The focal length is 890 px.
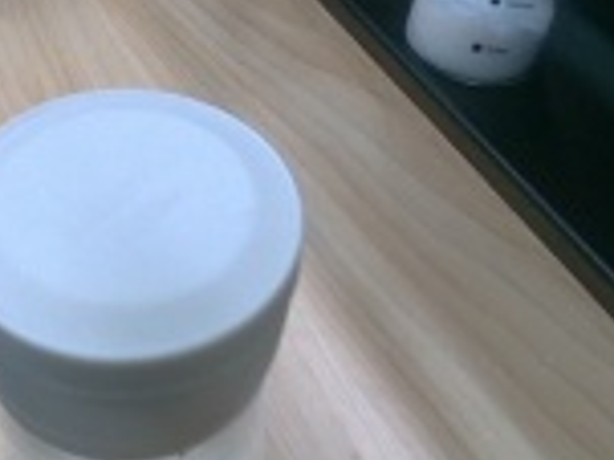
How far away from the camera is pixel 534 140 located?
34.2 cm

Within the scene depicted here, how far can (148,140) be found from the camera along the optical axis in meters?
0.138

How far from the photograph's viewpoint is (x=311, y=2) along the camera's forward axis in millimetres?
404

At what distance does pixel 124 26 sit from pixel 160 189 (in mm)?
265

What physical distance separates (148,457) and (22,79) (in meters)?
0.241

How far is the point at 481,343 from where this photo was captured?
11.45 inches

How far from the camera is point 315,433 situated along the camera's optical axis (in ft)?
0.854

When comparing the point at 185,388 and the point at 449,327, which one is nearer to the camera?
the point at 185,388

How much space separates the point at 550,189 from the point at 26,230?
0.774 feet

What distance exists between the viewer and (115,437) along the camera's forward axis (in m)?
0.137

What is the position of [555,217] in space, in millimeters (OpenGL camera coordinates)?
(83, 5, -317)

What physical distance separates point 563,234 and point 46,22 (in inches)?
8.93

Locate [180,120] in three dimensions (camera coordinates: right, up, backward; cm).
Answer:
(-2.1, 1.8, -14.1)

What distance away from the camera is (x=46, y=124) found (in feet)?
0.450

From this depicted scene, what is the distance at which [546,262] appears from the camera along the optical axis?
318mm

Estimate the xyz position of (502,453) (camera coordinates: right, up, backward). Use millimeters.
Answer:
(55, -64, -266)

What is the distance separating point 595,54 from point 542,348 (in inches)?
5.95

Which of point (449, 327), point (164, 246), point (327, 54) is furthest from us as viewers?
point (327, 54)

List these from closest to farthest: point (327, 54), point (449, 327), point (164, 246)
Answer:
1. point (164, 246)
2. point (449, 327)
3. point (327, 54)

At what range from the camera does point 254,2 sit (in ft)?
1.310

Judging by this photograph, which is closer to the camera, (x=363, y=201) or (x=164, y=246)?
(x=164, y=246)
